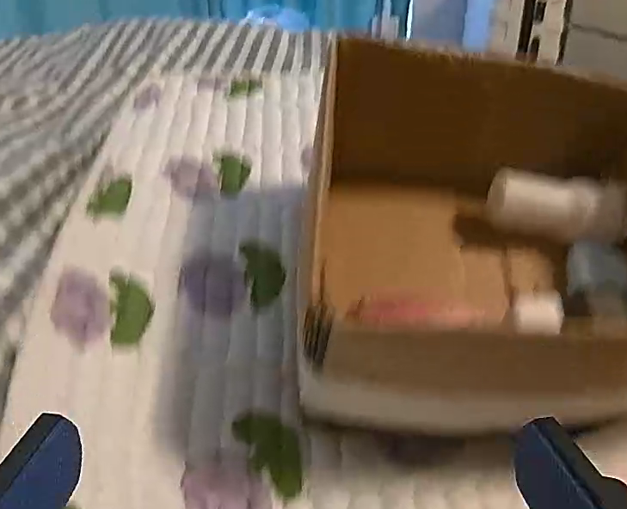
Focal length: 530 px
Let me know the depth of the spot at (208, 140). 390 mm
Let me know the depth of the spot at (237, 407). 246 mm
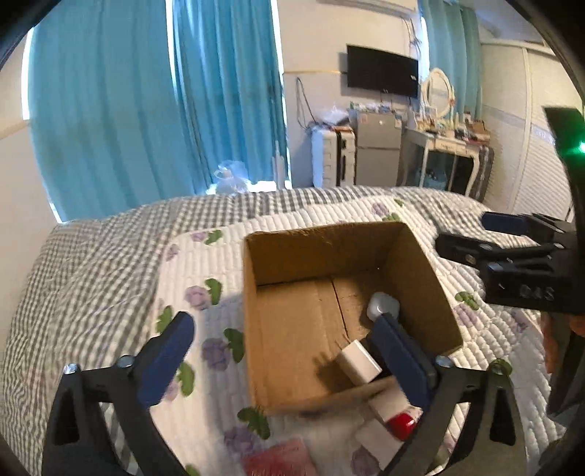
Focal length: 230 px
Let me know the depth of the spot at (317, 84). 1554 mm
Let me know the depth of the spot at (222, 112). 1741 mm
